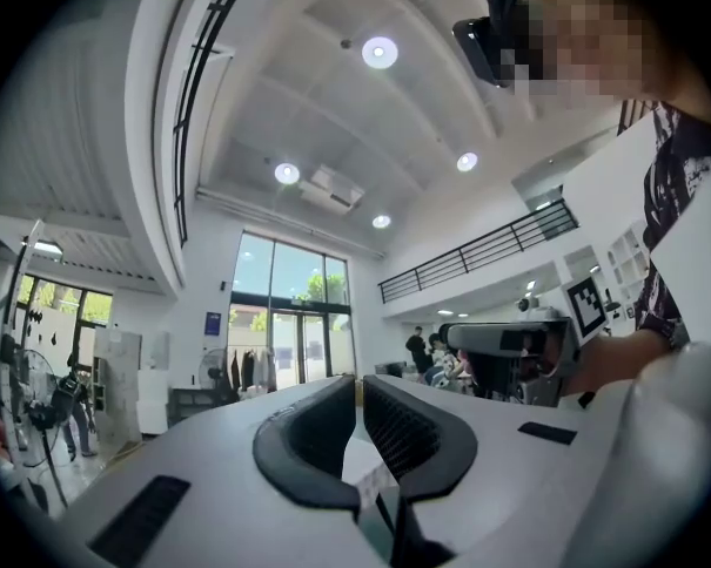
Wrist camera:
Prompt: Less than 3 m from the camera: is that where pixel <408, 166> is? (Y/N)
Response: N

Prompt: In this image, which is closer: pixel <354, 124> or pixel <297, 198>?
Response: pixel <354, 124>

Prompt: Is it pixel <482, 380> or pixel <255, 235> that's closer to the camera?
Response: pixel <482, 380>

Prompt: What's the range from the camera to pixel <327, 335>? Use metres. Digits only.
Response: 4.85

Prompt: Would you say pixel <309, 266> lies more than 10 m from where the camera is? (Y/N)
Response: N

